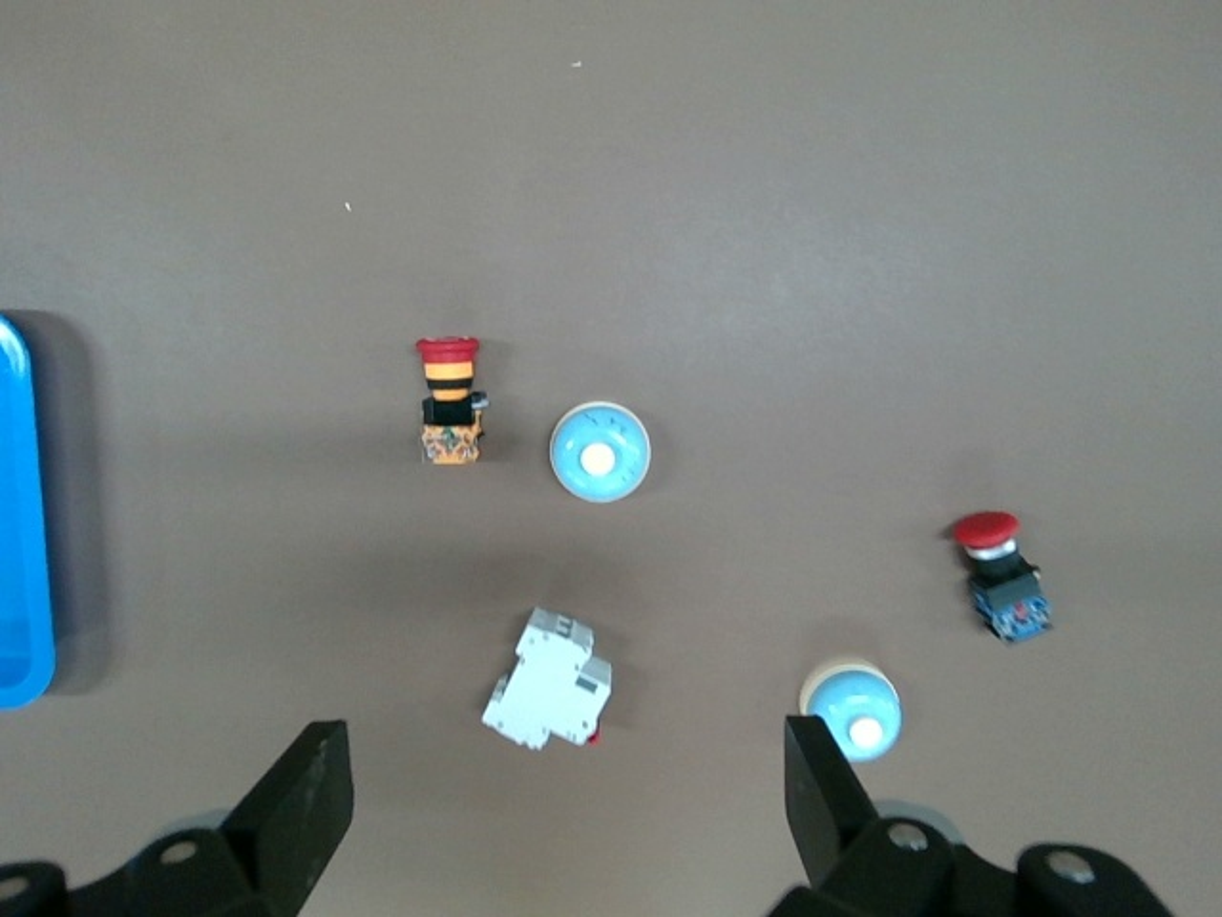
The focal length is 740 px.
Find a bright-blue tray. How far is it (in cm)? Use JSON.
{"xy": [20, 486], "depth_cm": 46.2}
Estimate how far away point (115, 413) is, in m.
0.487
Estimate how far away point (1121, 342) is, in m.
0.460
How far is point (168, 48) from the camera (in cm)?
45.1
